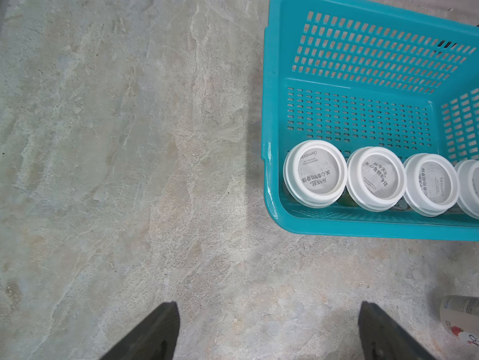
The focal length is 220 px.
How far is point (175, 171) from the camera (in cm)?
28.4
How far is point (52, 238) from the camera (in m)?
0.244
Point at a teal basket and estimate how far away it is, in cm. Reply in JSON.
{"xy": [406, 81], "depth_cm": 34.9}
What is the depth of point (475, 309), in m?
0.258
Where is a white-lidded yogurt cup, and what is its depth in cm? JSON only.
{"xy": [314, 165], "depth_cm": 24.6}
